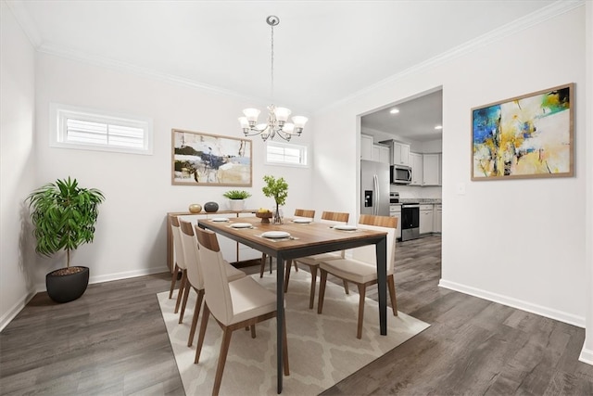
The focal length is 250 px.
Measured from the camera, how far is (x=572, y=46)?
7.00ft

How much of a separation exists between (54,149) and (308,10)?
3.20 m

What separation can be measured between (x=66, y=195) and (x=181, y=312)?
70.8 inches

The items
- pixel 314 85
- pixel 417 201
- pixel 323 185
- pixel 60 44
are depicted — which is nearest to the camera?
pixel 60 44

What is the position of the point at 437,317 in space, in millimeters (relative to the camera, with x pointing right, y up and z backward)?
(1268, -1073, -2213)

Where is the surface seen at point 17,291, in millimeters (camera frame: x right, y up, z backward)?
(-2629, -881, -2320)

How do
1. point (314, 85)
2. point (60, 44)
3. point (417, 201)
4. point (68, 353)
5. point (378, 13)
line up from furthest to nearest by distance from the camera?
1. point (417, 201)
2. point (314, 85)
3. point (60, 44)
4. point (378, 13)
5. point (68, 353)

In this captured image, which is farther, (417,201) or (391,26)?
(417,201)

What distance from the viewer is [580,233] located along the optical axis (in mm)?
2090

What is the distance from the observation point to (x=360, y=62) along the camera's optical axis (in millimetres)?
3188

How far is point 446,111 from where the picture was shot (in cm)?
301

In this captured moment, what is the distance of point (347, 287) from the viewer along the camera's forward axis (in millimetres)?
2705

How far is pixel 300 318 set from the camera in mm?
2189

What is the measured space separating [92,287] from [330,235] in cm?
297

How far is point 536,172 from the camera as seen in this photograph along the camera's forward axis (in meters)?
2.30

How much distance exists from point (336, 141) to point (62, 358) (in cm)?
435

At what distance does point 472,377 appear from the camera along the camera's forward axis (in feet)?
4.85

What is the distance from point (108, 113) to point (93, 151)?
53cm

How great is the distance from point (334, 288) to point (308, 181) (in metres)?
2.64

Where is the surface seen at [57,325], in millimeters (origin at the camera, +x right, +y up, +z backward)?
(-1998, -1063, -2064)

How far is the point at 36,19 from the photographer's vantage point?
2393 mm

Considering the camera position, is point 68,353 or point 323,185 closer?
point 68,353
